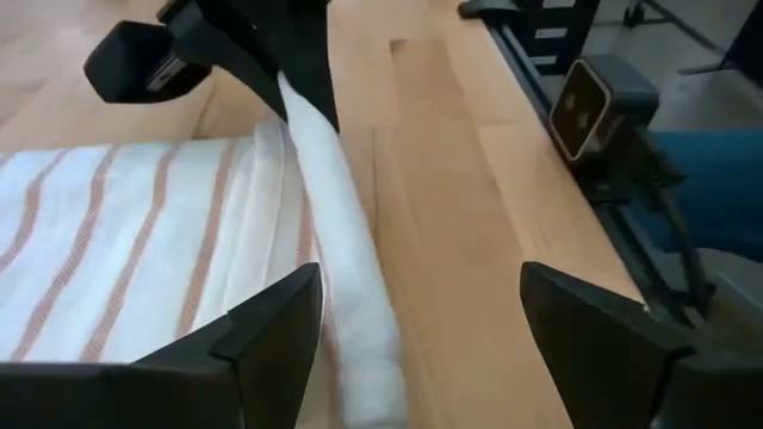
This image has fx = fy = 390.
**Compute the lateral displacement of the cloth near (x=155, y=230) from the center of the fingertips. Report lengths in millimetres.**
It comes to 137 millimetres to the left.

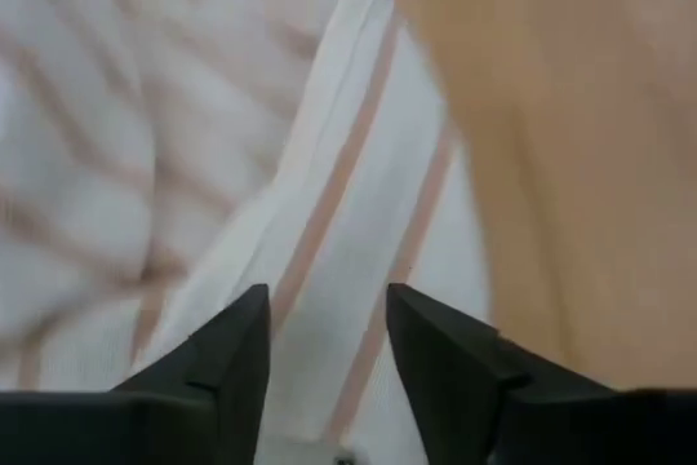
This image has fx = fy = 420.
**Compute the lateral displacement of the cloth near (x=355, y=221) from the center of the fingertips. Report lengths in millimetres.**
It comes to 15 millimetres to the right.

